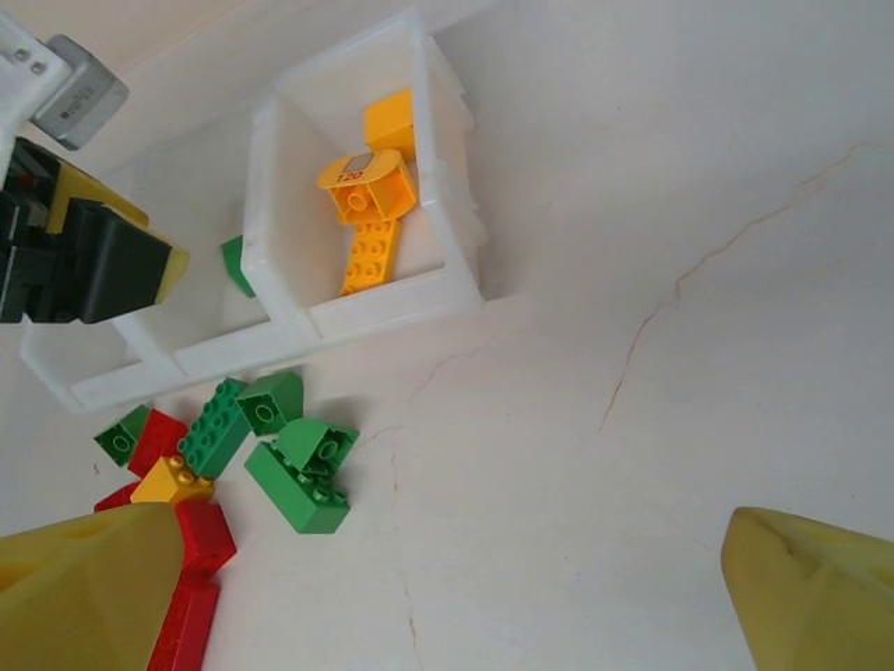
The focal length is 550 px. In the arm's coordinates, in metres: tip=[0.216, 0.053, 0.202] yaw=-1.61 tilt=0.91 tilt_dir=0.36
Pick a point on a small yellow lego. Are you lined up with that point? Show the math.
Small yellow lego: pixel (373, 250)
Spot straight below the gripper: (632, 534)
Error right in the image ≈ -0.144 m
Error up in the image ≈ 0.176 m
Image right, in the arm's axes = (cos(yaw), sin(yaw)) = (cos(-1.61), sin(-1.61)) = (-0.039, -0.999)
Image up, in the arm's axes = (-sin(yaw), cos(yaw)) = (0.999, -0.039)
Move = error right × image right + error up × image up = -0.144 × (-0.039, -0.999) + 0.176 × (0.999, -0.039) = (0.181, 0.137) m
Goal = tip + move = (0.216, 0.053) + (0.181, 0.137) = (0.397, 0.190) m
Distance to move = √(0.181² + 0.137²) = 0.227 m
Lined up (within 0.02 m)? 0.227 ≥ 0.02, so no
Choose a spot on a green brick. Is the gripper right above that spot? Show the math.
Green brick: pixel (314, 509)
Spot straight below the gripper: (632, 534)
Error right in the image ≈ -0.166 m
Error up in the image ≈ 0.013 m
Image right, in the arm's axes = (cos(yaw), sin(yaw)) = (cos(-1.61), sin(-1.61)) = (-0.039, -0.999)
Image up, in the arm's axes = (-sin(yaw), cos(yaw)) = (0.999, -0.039)
Move = error right × image right + error up × image up = -0.166 × (-0.039, -0.999) + 0.013 × (0.999, -0.039) = (0.019, 0.165) m
Goal = tip + move = (0.216, 0.053) + (0.019, 0.165) = (0.235, 0.218) m
Distance to move = √(0.019² + 0.165²) = 0.166 m
Lined up (within 0.02 m)? 0.166 ≥ 0.02, so no
